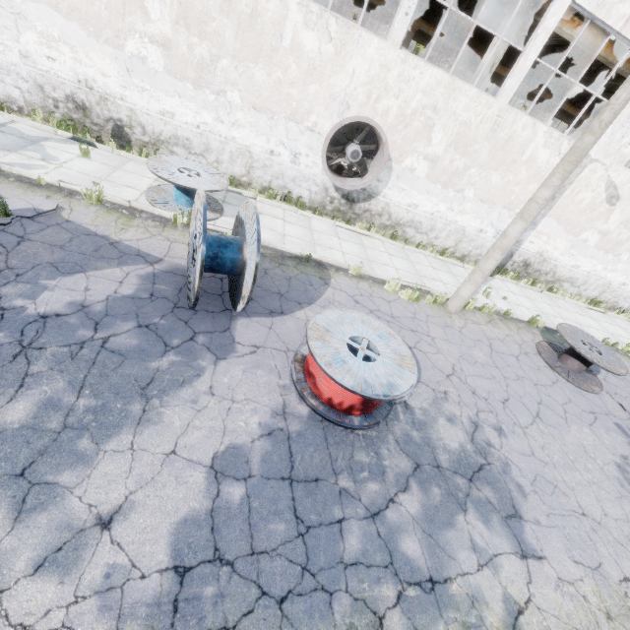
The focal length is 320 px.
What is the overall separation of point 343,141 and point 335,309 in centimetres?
771

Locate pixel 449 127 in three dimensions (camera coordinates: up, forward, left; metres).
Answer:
(6.33, 10.63, -4.54)

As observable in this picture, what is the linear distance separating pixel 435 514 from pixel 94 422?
4824 mm

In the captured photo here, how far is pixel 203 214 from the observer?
4734mm

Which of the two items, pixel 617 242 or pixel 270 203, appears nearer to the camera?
pixel 270 203

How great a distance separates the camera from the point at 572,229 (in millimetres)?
13516

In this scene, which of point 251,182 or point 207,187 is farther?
point 251,182

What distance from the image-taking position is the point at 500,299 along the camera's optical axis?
39.5 feet

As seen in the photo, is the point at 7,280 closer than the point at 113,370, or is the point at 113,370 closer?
the point at 113,370

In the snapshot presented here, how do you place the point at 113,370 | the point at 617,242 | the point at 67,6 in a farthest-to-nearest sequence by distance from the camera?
the point at 617,242, the point at 67,6, the point at 113,370

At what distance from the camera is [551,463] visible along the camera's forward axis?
20.7ft

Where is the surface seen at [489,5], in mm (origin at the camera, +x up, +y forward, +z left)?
(14074, 14320, -7943)

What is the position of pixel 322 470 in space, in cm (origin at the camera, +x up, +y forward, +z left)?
(-222, 451, -11)

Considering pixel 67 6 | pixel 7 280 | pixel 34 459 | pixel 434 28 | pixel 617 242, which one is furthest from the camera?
pixel 434 28

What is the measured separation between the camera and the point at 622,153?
11.6 metres

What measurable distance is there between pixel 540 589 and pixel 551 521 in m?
1.28

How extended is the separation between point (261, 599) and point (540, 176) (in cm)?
1502

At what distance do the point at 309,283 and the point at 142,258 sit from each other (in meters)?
3.83

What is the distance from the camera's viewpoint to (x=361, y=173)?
11.6 m

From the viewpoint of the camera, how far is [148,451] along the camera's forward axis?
3895 millimetres

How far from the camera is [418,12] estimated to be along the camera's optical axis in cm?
2223

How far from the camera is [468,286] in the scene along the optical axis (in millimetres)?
9359

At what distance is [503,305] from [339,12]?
2371 cm
